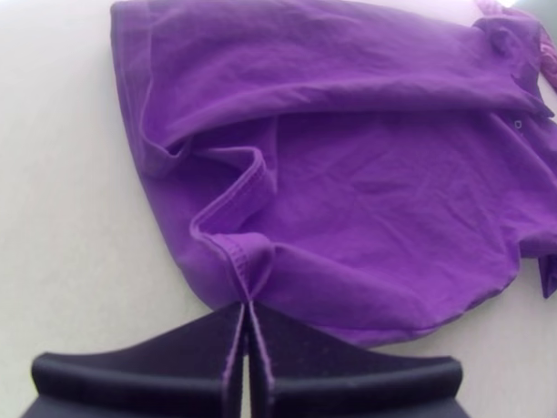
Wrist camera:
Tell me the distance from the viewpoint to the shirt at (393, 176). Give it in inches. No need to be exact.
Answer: 8
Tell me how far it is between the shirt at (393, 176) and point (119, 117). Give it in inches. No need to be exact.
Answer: 8
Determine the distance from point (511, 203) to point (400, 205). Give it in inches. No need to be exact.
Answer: 6
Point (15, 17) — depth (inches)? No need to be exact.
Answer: 7
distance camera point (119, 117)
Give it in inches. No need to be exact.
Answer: 7
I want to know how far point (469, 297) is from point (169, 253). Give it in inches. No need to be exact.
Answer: 8
